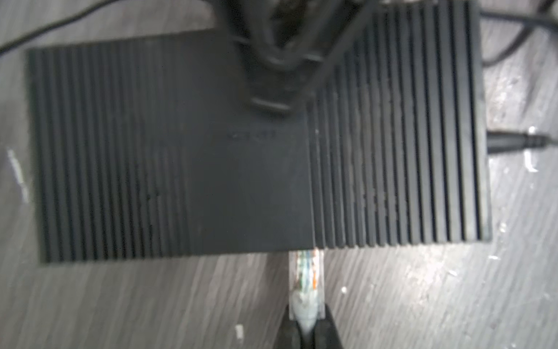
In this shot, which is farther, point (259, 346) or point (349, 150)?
point (259, 346)

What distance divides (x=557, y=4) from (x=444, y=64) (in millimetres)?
65

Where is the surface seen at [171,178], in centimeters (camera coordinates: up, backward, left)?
(-0.1, -8.5, 3.5)

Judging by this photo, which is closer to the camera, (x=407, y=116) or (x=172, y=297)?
(x=407, y=116)

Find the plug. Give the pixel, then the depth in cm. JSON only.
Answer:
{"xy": [306, 277], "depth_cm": 8.0}

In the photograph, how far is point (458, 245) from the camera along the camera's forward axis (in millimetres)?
89

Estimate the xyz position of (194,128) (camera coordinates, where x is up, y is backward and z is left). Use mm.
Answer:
(14, -85, 27)

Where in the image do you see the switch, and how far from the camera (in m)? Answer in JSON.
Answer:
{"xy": [174, 149], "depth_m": 0.085}

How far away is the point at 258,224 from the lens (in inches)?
3.10

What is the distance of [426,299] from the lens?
9.1 cm

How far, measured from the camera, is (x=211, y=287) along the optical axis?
0.347 ft

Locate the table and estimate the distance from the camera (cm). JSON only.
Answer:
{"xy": [513, 312], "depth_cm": 8.5}

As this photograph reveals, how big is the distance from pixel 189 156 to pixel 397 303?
0.094m

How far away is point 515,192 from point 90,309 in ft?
0.602

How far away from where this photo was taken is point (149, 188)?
0.086m

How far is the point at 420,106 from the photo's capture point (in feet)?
0.229

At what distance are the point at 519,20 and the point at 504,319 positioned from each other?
10.9 cm

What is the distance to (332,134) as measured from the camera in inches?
2.93

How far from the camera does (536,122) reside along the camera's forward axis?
0.084 m
